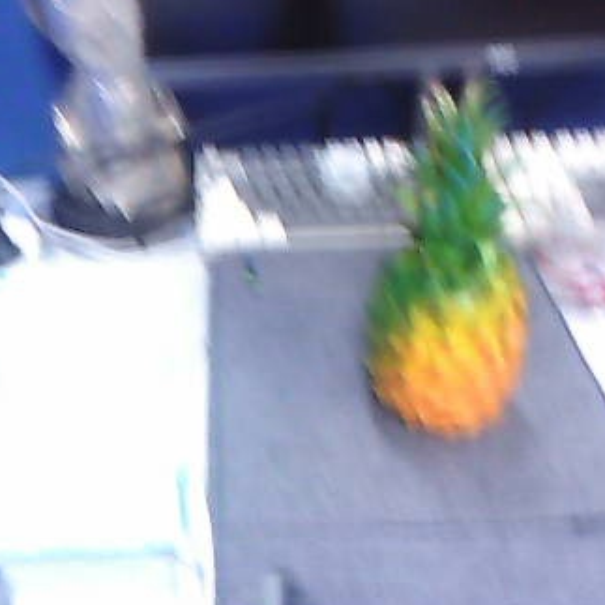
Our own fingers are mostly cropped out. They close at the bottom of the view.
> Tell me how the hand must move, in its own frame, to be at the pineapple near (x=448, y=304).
right by 5.7 inches, down by 8.1 inches and forward by 14.7 inches
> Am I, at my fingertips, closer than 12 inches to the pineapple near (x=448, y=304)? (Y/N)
N
